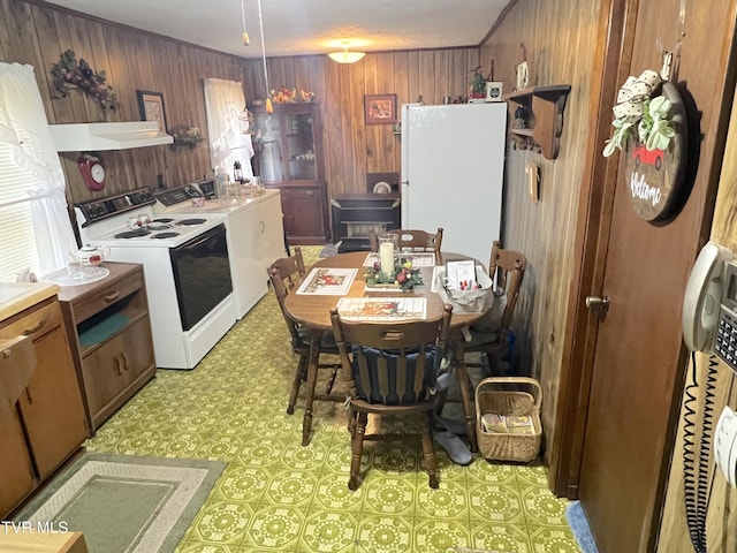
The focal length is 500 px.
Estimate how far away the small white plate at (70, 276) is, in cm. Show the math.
Endpoints: (41, 277), (108, 275)
Real span ≈ 38.0 cm
Span in the image = √((108 − 41)² + (277 − 275)²) = 67 px
Depth = focal length × real span / span in the image = 500 × 38.0 / 67 = 283.6 cm
